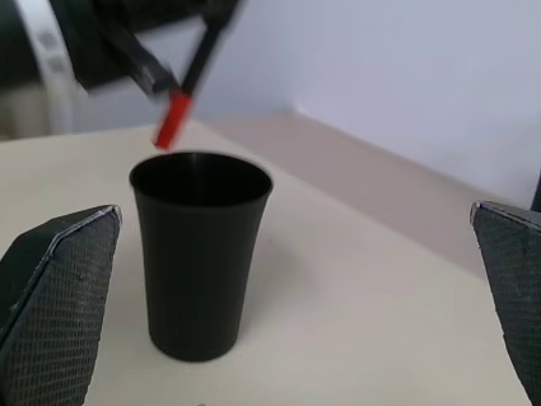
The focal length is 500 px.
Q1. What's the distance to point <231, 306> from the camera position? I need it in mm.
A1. About 314 millimeters from the camera.

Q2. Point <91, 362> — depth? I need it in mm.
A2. Close to 84 millimeters.

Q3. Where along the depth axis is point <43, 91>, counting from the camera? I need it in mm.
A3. Point <43, 91> sits about 187 millimeters away.

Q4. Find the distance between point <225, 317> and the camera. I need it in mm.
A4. It's 316 millimeters away.

